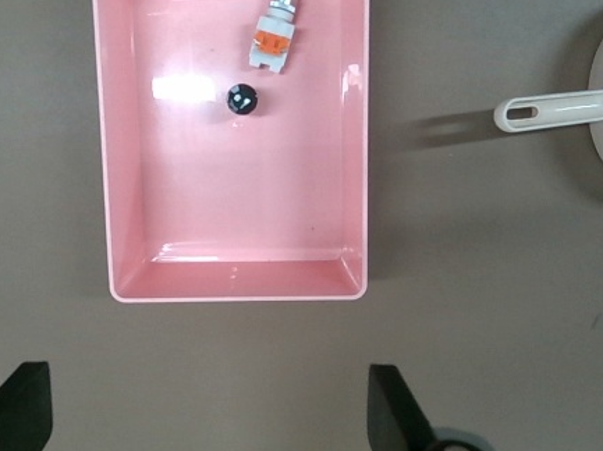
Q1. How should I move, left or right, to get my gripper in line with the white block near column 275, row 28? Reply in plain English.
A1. Going by the photo, right.

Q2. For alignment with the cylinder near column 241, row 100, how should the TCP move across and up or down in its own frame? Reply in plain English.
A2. You'd move 7 millimetres to the right and 121 millimetres up.

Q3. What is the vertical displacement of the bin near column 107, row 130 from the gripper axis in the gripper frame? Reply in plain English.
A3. 90 millimetres up in the wrist view.

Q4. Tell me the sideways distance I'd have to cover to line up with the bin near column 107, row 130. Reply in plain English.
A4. Something like 118 millimetres to the left.

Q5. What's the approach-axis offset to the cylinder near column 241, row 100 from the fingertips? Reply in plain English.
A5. About 403 millimetres, forward only.

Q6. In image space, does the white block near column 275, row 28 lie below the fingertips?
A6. No.

